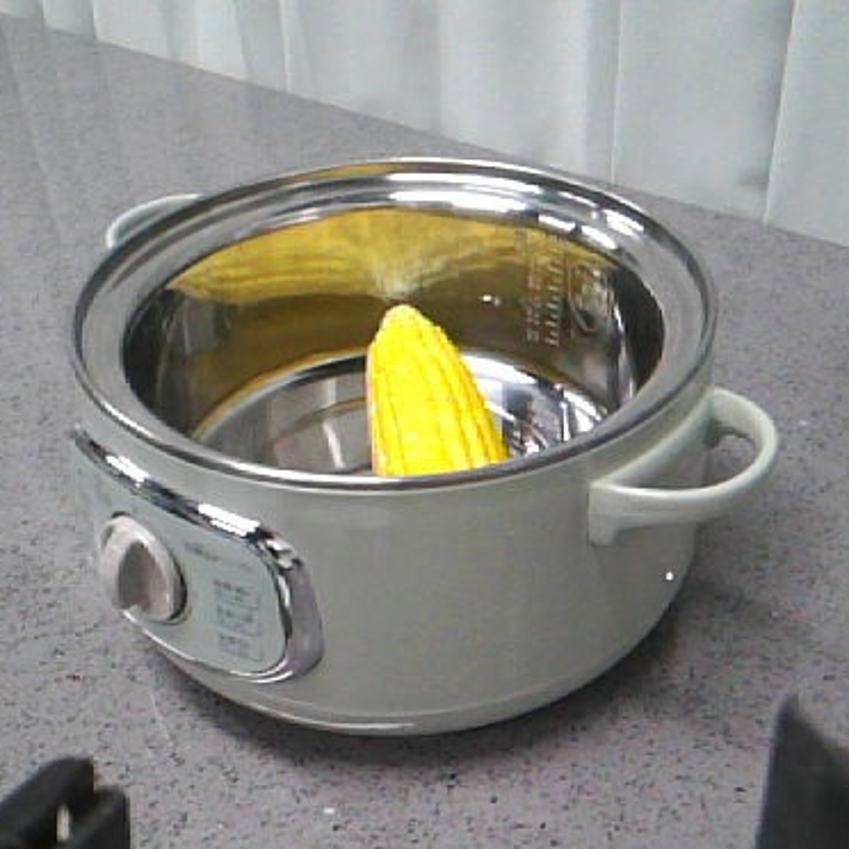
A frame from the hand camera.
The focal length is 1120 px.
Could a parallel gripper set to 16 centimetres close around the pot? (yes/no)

no

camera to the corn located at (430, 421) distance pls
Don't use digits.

forty-three centimetres

